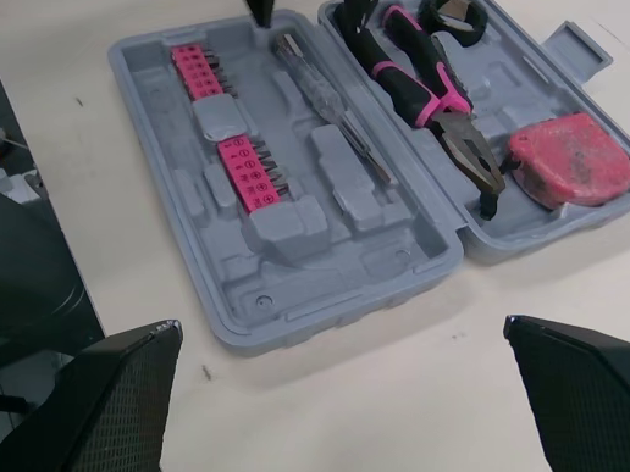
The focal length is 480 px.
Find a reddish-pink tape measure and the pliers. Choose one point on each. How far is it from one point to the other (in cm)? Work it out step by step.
Reddish-pink tape measure: pixel (570, 160), depth ≈ 25.2 cm
Pliers: pixel (431, 99), depth ≈ 26.5 cm
Gap across the image ≈ 8.0 cm
Depth gap = 26.5 - 25.2 = 1.3 cm
Total distance = √(gap across the image² + depth gap²) = √(8.0² + 1.3²) = 8.1 cm
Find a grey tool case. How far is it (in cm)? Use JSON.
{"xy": [283, 268], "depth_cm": 22.2}
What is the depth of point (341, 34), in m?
0.301
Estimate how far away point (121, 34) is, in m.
0.303
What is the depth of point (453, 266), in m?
0.218
